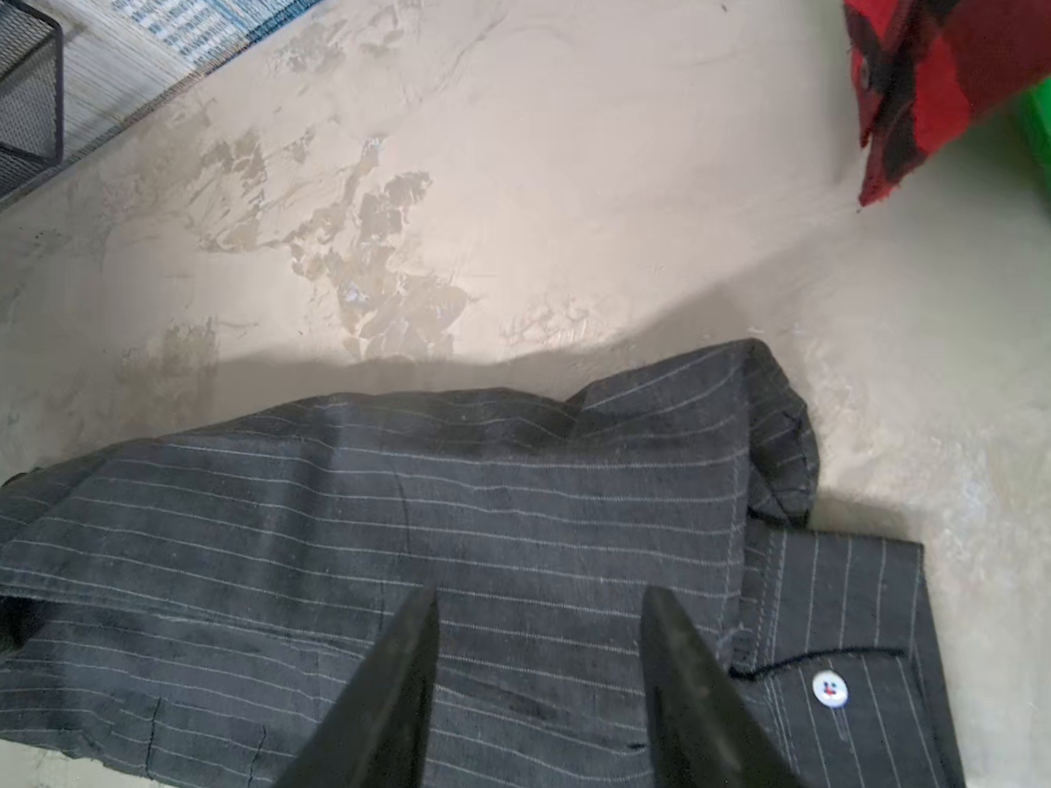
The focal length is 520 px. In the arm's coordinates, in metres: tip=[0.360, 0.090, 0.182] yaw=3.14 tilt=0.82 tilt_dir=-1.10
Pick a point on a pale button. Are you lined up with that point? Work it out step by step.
Pale button: pixel (829, 689)
Spot straight below the gripper: (672, 539)
Error right in the image ≈ 0.048 m
Error up in the image ≈ -0.051 m
Image right, in the arm's axes = (cos(yaw), sin(yaw)) = (cos(3.14), sin(3.14)) = (-1.000, 0.002)
Image up, in the arm's axes = (-sin(yaw), cos(yaw)) = (-0.002, -1.000)
Move = error right * image right + error up * image up = 0.048 * (-1.000, 0.002) + (-0.051) * (-0.002, -1.000) = (-0.048, 0.051) m
Goal = tip + move = (0.360, 0.090) + (-0.048, 0.051) = (0.312, 0.141) m
Length of the move = sqrt((-0.048)^2 + 0.051^2) = 0.070 m
Lined up (within 0.02 m)? 0.070 >= 0.02, so no
